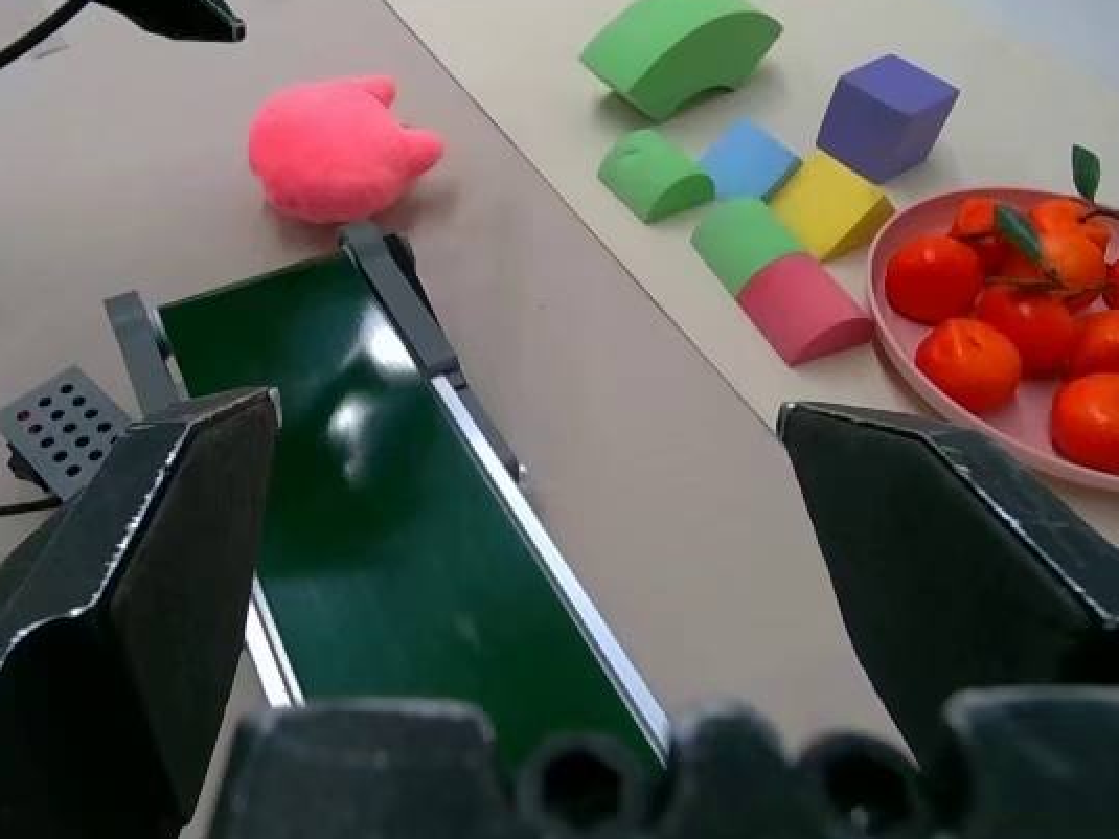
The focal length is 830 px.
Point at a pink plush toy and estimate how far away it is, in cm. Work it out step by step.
Pixel: (331, 155)
Opposite edges: (288, 88), (386, 208)
Size in the image = sqrt((386 - 288)^2 + (208 - 88)^2) = 155 px
Physical size ≈ 8.2 cm
Depth = focal length * physical size / size in the image = 830 * 8.2 / 155 = 43.9 cm
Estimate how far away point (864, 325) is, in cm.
38.7
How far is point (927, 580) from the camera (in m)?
0.072
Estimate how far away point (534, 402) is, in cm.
38.6
